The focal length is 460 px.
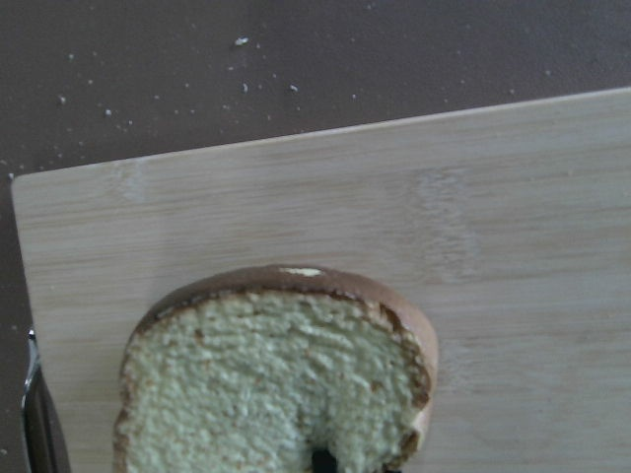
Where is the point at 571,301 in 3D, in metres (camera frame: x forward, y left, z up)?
(0.151, -0.085, -0.022)

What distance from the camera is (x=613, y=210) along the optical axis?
0.144 meters

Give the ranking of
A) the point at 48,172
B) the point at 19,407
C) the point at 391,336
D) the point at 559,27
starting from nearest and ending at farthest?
the point at 391,336 < the point at 559,27 < the point at 48,172 < the point at 19,407

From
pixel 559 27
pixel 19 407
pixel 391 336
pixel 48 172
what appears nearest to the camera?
pixel 391 336

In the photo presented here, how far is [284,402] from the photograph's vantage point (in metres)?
0.130

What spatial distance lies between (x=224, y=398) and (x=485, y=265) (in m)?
0.094

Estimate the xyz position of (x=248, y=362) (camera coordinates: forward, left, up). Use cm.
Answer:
(13.0, 1.9, -3.6)

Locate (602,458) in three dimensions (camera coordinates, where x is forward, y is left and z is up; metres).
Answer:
(0.156, -0.099, -0.077)

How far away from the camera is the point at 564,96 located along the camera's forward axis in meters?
0.154

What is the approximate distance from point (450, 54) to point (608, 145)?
0.059 m

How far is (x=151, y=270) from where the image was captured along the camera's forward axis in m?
0.172

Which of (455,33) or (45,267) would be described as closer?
(455,33)

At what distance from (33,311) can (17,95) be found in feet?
0.299

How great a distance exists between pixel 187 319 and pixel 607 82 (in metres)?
0.155

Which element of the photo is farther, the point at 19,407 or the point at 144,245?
the point at 19,407

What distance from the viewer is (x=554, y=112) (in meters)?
0.142

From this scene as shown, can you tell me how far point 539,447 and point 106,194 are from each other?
0.182 m

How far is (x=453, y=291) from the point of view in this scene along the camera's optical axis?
0.514 feet

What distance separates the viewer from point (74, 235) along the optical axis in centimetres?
17.6

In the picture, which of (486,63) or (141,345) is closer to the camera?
(141,345)

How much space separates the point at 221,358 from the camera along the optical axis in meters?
0.131

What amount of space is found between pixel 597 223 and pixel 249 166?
0.383ft

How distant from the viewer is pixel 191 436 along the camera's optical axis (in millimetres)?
136
